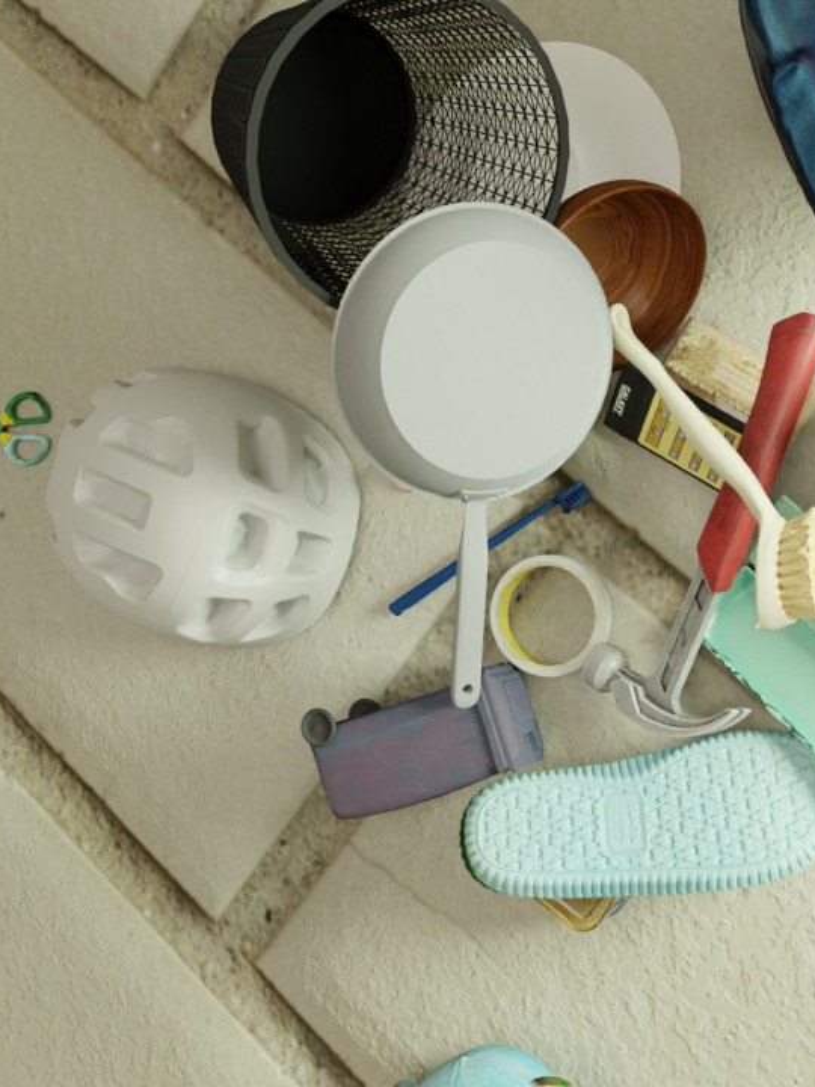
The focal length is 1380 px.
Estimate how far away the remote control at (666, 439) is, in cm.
101.7
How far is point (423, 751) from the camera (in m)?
1.022
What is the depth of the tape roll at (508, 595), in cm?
106.9
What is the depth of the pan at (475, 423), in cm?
94.1
